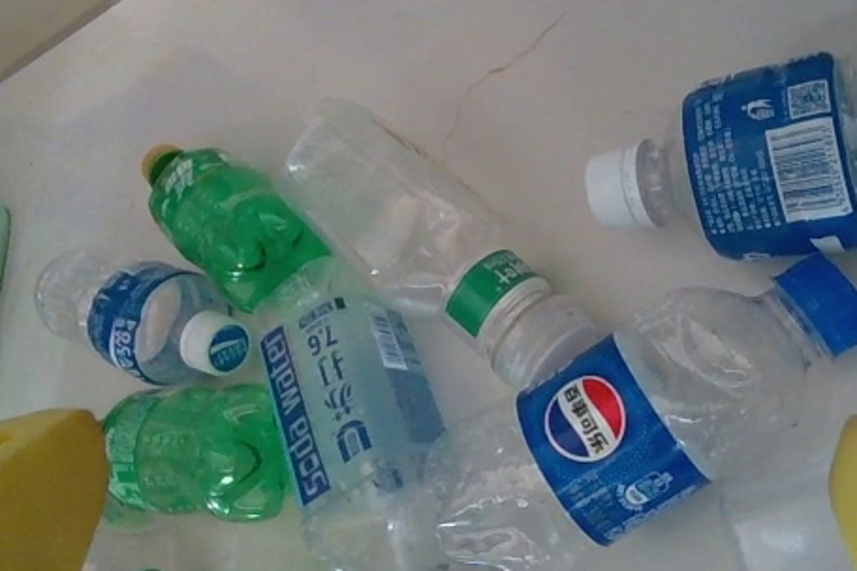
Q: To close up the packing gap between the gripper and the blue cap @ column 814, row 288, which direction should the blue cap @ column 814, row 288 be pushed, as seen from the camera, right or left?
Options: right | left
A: left
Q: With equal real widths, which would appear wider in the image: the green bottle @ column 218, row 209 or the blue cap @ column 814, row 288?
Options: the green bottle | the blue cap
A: the blue cap
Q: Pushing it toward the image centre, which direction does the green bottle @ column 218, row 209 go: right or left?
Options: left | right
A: right
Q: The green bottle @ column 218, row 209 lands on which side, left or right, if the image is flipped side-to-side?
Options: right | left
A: right
